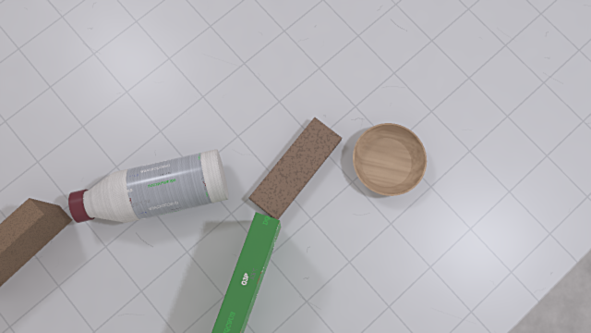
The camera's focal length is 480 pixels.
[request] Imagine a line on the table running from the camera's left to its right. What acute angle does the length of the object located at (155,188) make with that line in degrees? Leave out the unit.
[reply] 13
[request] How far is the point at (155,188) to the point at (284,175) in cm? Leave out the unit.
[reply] 12.4
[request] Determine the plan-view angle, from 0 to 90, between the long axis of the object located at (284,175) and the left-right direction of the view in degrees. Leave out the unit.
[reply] 52
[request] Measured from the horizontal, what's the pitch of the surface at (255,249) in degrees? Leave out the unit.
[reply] 0
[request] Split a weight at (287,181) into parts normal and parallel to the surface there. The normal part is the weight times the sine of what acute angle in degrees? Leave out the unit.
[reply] 90
